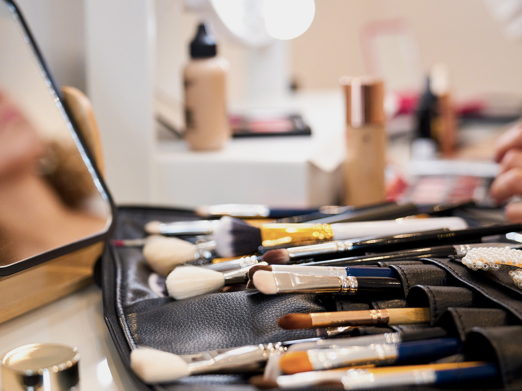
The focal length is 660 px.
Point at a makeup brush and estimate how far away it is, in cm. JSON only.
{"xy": [382, 243], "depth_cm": 41.0}
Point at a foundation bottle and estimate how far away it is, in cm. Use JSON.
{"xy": [363, 141], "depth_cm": 61.1}
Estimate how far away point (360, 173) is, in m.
0.62
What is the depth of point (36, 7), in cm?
58.1
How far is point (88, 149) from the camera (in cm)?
49.5
